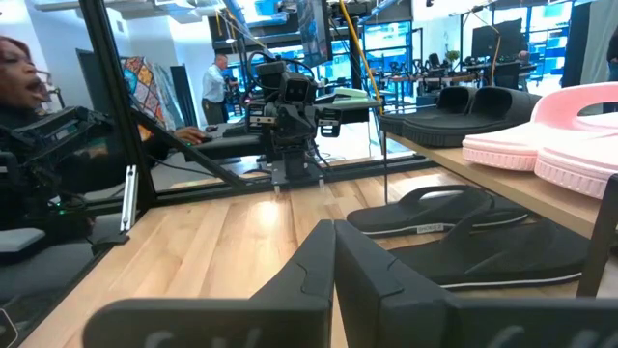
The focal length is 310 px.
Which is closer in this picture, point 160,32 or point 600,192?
point 600,192

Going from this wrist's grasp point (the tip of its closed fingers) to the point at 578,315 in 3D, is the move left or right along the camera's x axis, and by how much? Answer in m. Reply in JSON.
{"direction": "right", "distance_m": 0.021}

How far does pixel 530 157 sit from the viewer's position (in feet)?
0.876

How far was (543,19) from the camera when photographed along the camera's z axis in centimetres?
414.3

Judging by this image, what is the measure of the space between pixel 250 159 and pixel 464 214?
30.33 inches

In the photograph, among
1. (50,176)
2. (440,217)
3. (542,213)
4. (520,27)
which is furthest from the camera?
(520,27)

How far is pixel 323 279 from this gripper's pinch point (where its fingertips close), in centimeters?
4.5

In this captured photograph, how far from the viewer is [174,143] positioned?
0.709 meters

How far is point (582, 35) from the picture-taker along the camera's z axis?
341.6 cm

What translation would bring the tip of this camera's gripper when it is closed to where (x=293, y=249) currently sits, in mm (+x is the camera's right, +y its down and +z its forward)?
(-31, 97, 381)

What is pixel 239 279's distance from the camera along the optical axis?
43.1 centimetres

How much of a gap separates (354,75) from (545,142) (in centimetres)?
119.3

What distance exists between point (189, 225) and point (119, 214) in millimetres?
237

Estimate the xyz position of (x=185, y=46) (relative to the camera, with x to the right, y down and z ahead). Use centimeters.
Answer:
(-178.7, -191.4, 464.8)

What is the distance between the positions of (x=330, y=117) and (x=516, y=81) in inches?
157.19

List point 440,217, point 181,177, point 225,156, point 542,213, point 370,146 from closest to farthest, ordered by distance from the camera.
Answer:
point 542,213
point 440,217
point 181,177
point 370,146
point 225,156

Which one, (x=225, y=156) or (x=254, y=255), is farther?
(x=225, y=156)

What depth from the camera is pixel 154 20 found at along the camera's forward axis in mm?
4570

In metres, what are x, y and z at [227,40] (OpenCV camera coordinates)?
(-1.163, -2.004, 4.630)

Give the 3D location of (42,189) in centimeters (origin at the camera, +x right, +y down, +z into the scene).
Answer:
(-60.5, 3.3, 71.2)

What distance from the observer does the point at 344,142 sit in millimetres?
1106

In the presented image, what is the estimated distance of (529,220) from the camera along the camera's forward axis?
1.541 ft

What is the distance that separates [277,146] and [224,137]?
1.641 feet

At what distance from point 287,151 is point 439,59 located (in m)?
4.562

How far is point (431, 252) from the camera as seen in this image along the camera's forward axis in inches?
16.13

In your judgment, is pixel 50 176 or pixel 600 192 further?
pixel 50 176

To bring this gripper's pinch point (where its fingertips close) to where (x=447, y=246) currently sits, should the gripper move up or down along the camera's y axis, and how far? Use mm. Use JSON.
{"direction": "down", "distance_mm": 76}
